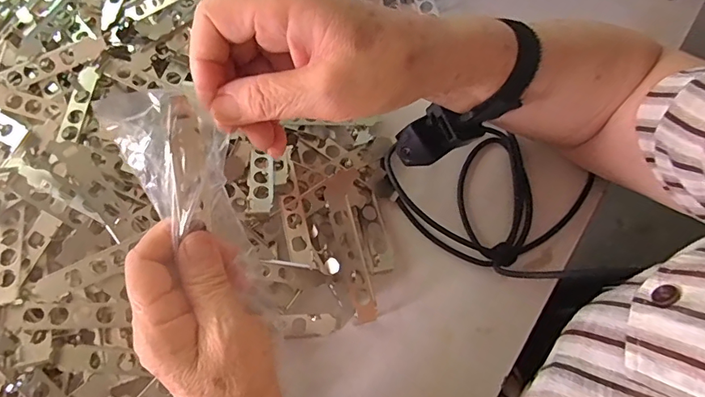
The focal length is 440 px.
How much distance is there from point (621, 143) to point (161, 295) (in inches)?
13.42

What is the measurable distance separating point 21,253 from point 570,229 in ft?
1.464

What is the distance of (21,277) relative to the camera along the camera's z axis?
29.6cm

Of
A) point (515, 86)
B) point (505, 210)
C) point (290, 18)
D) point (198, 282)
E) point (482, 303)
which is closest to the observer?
point (290, 18)

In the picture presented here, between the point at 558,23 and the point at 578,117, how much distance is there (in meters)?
0.069

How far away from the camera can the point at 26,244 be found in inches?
12.03

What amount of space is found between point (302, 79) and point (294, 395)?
0.247 m

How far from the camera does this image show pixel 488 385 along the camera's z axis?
361mm

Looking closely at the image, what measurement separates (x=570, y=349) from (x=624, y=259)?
0.363 meters

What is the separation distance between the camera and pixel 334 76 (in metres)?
0.213

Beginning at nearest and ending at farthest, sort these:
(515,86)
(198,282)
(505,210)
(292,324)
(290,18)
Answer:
(290,18) → (198,282) → (515,86) → (292,324) → (505,210)

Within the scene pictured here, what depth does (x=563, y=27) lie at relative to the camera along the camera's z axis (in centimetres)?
31.9

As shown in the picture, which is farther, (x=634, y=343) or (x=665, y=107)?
(x=665, y=107)

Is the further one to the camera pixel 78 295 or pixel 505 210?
pixel 505 210

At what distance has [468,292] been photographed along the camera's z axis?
0.381 m

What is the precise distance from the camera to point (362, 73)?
8.40 inches

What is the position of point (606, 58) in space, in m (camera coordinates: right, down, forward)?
(0.172, -0.096, 0.328)

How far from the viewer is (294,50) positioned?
0.223 metres

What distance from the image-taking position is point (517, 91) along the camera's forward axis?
30.0cm

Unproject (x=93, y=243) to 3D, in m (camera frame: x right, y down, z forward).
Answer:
(-0.193, 0.033, 0.309)

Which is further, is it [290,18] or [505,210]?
[505,210]

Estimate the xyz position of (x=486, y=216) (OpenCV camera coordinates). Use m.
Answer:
(0.120, 0.016, 0.420)

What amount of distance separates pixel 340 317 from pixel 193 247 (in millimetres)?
157
